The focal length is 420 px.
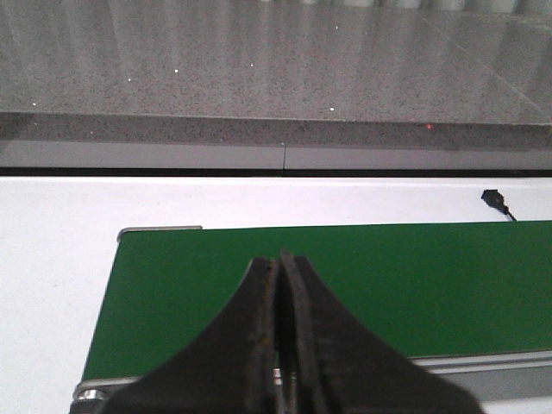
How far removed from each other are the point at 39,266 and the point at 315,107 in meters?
0.393

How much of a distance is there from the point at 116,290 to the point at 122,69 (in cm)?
42.4

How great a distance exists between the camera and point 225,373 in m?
0.063

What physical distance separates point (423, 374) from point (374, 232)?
0.381m

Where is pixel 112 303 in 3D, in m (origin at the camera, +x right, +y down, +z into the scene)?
(-0.134, 0.094, 0.349)

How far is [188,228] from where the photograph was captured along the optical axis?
0.424 metres

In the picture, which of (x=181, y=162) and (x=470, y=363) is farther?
(x=181, y=162)

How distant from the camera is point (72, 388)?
0.359 meters

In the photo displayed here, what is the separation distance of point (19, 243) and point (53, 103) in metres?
0.189

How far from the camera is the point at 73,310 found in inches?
16.57

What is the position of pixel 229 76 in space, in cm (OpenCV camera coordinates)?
(-7.4, -17.6, 66.9)

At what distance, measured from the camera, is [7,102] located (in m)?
0.557

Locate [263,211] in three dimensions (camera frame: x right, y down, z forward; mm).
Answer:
(-18, 32, 558)

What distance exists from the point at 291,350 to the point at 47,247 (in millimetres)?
473

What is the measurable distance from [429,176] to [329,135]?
0.182 meters

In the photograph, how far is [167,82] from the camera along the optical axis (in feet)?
2.091

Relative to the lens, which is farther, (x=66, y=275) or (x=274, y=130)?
(x=274, y=130)

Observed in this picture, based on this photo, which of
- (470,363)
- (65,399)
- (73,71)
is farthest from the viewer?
(73,71)

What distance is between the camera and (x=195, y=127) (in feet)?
1.855

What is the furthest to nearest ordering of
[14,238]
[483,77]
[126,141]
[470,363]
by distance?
[483,77]
[126,141]
[14,238]
[470,363]

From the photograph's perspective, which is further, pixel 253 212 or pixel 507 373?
pixel 253 212

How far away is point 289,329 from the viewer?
0.100 metres

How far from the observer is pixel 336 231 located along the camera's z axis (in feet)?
1.425
